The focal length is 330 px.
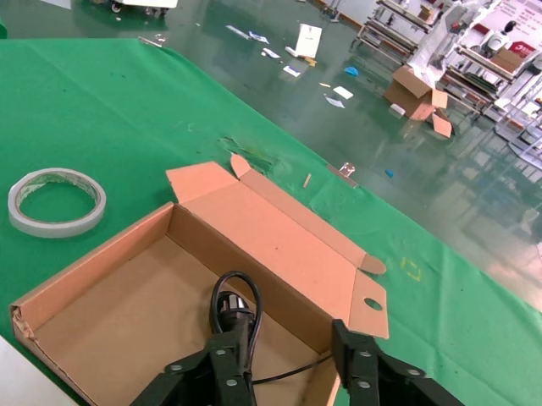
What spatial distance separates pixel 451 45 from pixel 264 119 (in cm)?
521.2

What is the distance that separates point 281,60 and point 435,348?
3.588 m

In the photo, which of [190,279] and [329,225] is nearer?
[190,279]

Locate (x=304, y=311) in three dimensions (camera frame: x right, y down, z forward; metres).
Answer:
(0.034, 0.117, 0.362)

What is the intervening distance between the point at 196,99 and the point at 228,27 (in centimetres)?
342.4

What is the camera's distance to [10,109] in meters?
0.440

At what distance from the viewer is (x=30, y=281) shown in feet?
0.988

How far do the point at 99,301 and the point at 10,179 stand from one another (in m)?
0.183

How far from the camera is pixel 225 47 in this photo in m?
3.140

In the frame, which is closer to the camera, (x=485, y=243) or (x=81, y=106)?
(x=81, y=106)

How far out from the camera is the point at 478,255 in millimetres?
2465

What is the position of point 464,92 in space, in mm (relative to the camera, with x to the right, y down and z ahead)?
(3355, -1972, 5751)

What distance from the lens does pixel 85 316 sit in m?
0.299

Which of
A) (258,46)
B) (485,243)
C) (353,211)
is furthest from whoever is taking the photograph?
(258,46)

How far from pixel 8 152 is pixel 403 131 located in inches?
151.52

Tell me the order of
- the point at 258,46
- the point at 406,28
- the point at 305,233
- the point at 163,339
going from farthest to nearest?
1. the point at 406,28
2. the point at 258,46
3. the point at 305,233
4. the point at 163,339

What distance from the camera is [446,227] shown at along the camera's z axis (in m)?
2.543

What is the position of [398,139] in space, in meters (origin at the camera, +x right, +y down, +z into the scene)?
(1.314, -0.691, 3.461)

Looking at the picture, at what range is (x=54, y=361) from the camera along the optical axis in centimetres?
26.6

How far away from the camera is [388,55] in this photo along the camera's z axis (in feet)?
19.724

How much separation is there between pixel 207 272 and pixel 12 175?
0.808ft

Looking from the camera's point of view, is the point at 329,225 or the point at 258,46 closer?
the point at 329,225

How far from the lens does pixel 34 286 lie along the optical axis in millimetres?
300
